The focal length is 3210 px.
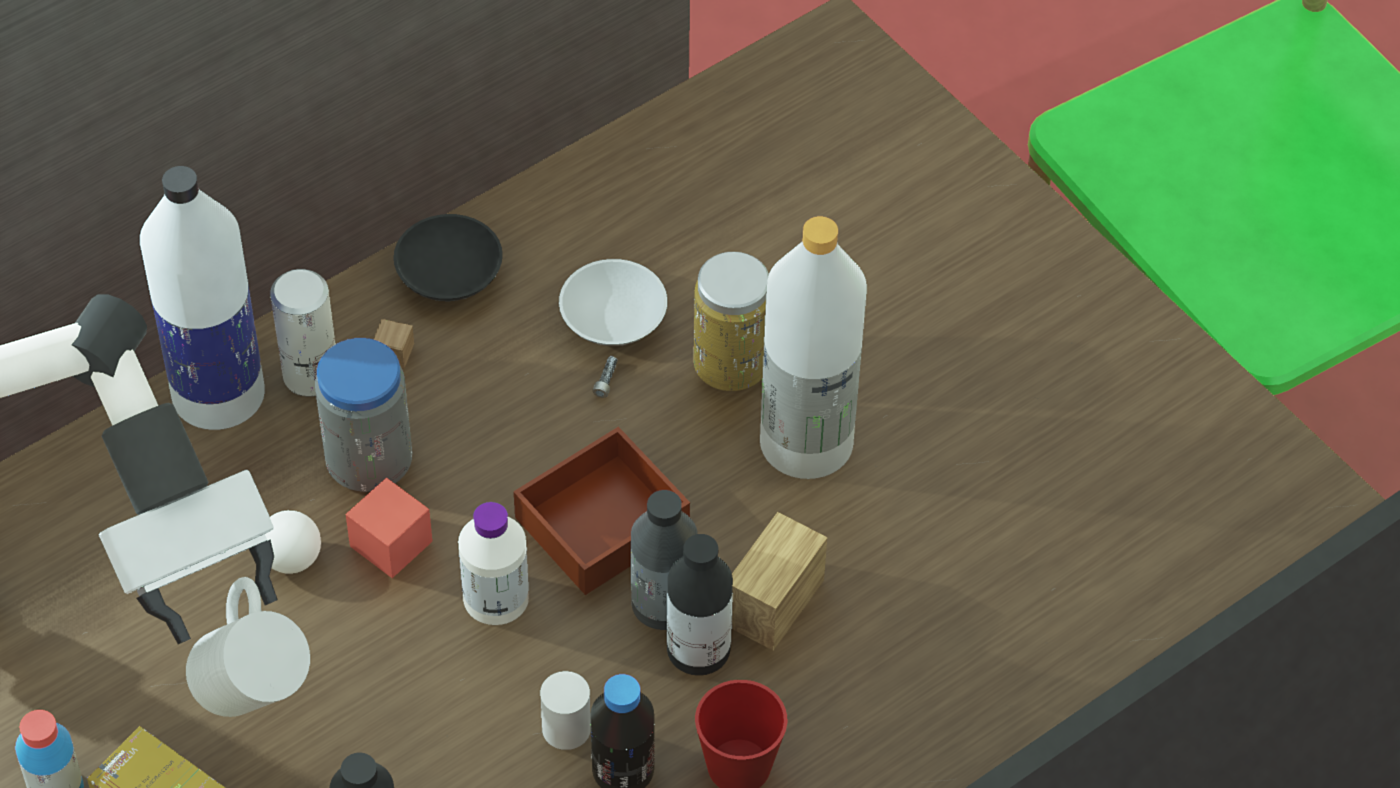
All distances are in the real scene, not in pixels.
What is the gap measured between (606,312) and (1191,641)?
0.829 meters

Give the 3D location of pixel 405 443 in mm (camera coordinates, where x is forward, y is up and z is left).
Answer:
(2956, -46, 271)

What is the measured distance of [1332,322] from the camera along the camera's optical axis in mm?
3412

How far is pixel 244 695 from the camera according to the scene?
2.642 meters

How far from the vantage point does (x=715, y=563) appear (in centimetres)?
275.9

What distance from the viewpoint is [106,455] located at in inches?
118.22

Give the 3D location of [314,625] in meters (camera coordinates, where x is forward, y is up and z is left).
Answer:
(2.894, -0.208, 0.347)

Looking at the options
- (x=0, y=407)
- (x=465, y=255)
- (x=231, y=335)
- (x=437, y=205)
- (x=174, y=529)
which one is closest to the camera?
(x=174, y=529)

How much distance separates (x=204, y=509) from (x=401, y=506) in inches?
10.16

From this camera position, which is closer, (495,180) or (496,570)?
(496,570)

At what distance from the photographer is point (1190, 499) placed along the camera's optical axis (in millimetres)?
2988

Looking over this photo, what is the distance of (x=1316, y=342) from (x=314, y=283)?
1099 millimetres

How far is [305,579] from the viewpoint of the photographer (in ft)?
9.590

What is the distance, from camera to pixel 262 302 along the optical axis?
357.5cm

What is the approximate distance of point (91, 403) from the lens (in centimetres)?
350.2

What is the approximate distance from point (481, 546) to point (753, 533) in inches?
11.00

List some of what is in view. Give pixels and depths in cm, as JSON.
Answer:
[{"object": "bottle", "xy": [622, 735], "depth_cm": 271.7}, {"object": "cup", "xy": [740, 732], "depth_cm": 281.7}]
